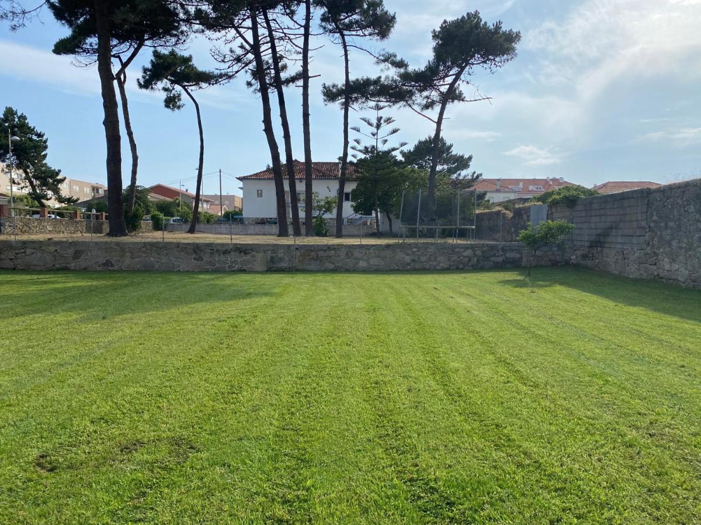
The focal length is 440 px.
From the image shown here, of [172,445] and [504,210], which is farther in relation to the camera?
[504,210]

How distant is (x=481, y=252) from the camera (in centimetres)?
1355

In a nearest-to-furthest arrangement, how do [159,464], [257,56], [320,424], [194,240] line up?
1. [159,464]
2. [320,424]
3. [194,240]
4. [257,56]

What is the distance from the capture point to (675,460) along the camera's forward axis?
2.42 meters

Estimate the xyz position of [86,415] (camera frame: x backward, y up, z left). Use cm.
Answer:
(-296, -103, 178)

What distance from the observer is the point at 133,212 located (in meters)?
20.8

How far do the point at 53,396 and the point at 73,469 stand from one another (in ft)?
3.76

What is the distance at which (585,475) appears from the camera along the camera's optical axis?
90.3 inches

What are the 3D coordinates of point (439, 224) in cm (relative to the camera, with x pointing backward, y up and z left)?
(-1627, 142, -328)

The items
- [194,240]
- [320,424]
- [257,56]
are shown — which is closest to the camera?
[320,424]

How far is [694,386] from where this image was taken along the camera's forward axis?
3.45 metres

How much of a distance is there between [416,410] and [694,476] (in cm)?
154

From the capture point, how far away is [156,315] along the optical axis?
20.3ft

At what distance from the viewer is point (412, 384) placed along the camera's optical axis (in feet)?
11.6

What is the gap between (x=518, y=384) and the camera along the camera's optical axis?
11.5 feet

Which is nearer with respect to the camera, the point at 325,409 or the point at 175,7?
the point at 325,409

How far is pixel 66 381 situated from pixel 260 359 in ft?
5.18

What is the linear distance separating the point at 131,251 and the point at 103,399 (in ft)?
32.5

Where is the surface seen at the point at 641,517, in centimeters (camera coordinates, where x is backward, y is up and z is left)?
(-200, -116, -132)

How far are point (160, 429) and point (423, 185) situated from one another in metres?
25.7

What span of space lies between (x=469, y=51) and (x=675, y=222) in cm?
1382

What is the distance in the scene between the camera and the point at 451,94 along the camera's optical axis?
21234 millimetres

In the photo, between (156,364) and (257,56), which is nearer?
(156,364)
